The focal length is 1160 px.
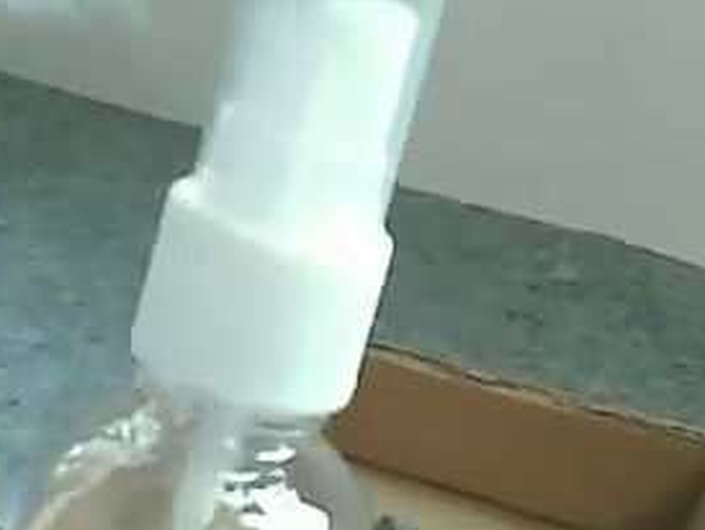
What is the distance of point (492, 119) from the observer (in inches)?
18.92

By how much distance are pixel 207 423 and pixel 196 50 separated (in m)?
0.423

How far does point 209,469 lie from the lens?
0.115m

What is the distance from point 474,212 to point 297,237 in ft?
1.274

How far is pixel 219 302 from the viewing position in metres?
0.111

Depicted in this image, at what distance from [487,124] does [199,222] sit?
0.380 metres

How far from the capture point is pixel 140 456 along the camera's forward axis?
117 mm

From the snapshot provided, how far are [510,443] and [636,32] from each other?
0.185 meters

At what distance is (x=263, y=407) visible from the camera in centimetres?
11.4

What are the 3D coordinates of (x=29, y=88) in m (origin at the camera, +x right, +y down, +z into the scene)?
(-0.155, -0.086, 0.550)

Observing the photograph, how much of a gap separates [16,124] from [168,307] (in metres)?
0.430

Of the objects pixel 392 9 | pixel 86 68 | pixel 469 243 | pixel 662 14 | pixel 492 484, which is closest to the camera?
pixel 392 9

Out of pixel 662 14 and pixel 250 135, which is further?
pixel 662 14

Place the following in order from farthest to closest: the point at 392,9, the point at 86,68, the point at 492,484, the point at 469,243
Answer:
the point at 86,68
the point at 469,243
the point at 492,484
the point at 392,9

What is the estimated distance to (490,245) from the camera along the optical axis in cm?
47.2

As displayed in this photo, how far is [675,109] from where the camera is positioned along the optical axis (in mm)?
452

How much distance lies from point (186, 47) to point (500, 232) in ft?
0.535

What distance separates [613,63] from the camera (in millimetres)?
453

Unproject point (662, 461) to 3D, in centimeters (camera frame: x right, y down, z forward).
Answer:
(8.1, 5.2, 31.8)

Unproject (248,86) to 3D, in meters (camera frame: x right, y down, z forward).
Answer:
(-0.010, -0.017, 0.109)

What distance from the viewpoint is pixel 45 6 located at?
1.771 feet

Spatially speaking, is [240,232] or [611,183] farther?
[611,183]

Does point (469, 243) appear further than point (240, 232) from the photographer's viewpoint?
Yes
